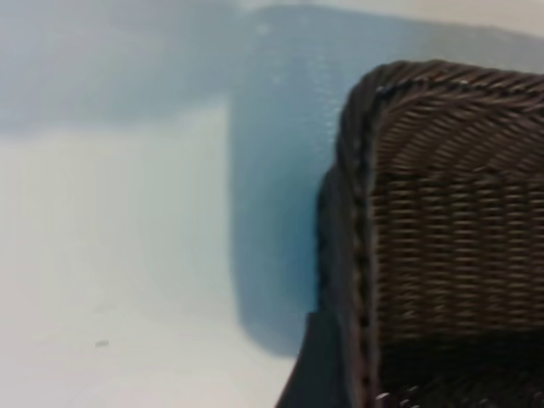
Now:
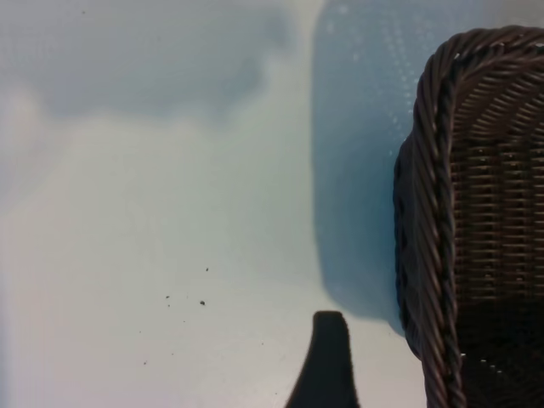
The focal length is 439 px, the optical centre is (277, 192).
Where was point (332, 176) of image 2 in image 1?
[251, 208]
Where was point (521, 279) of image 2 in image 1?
[441, 316]
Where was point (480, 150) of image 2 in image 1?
[401, 184]
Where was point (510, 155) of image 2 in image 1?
[430, 190]
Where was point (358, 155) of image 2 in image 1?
[279, 185]
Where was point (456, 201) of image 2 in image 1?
[378, 236]
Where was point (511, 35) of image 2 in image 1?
[435, 70]
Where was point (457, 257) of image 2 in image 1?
[379, 295]
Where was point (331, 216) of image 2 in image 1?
[249, 252]
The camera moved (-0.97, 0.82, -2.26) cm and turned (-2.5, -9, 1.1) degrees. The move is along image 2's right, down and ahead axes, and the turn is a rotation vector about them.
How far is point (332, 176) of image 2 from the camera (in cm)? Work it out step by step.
In image 1: (251, 208)
Lens distortion: small
Corrected for the turn = (251, 208) rotated by (2.5, 9, -1.1) degrees = (320, 189)
Disparity in y = 189 - 176 = 13 px
Pixels from centre = 189 - 192 = -3 px
Depth = (focal length × move down - pixels from centre × move ahead) / disparity = (439 × 0.82 - (-3) × (-2.26)) / 13 = (359.98 - 6.78) / 13 = 353.2 / 13 = 27.2 cm
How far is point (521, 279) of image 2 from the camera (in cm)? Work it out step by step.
In image 1: (441, 316)
Lens distortion: small
Corrected for the turn = (441, 316) rotated by (2.5, 9, -1.1) degrees = (525, 300)
Disparity in y = 300 - 279 = 21 px
Pixels from centre = 300 - 192 = 108 px
Depth = (focal length × move down - pixels from centre × move ahead) / disparity = (439 × 0.82 - 108 × (-2.26)) / 21 = (359.98 - (-244.08)) / 21 = 604.06 / 21 = 28.8 cm
